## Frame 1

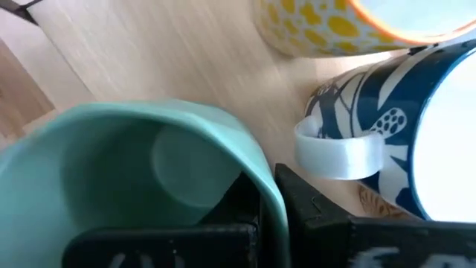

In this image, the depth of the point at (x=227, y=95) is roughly 7.0 inches.
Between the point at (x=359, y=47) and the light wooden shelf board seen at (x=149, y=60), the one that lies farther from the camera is the light wooden shelf board seen at (x=149, y=60).
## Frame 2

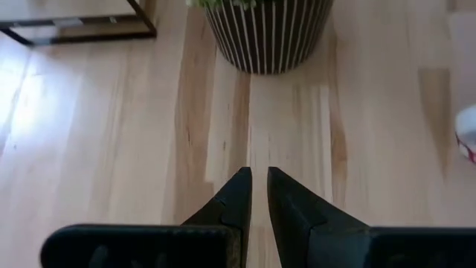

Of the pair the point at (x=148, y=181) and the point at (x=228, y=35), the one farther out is the point at (x=148, y=181).
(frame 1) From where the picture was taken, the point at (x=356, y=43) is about 3.6 inches away.
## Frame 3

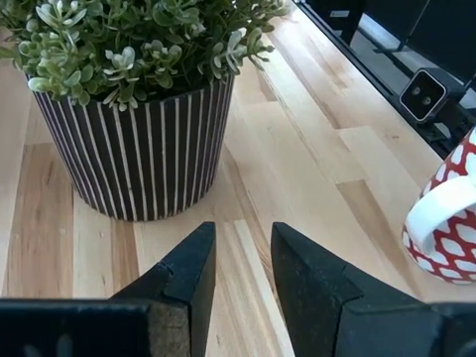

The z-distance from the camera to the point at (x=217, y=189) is 11.0 inches.
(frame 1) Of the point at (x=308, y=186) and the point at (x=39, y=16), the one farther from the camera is the point at (x=39, y=16).
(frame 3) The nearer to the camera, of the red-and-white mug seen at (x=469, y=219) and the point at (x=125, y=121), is the point at (x=125, y=121).
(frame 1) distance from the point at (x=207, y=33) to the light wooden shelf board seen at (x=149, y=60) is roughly 1.7 inches
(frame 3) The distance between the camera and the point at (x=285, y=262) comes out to 3.5 inches.
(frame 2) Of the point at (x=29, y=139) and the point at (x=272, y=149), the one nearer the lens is the point at (x=272, y=149).
